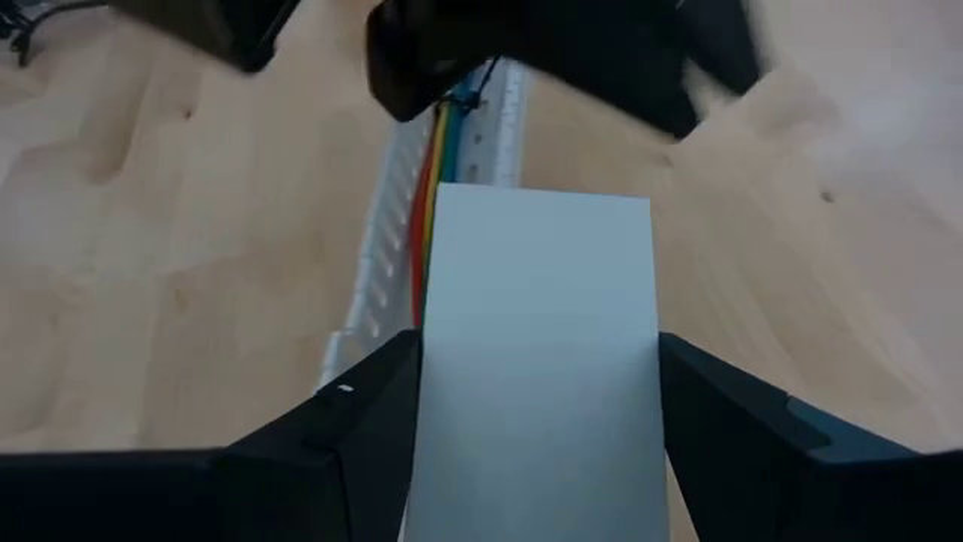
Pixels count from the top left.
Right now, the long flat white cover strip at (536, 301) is 1.2 centimetres from the gripper tips.
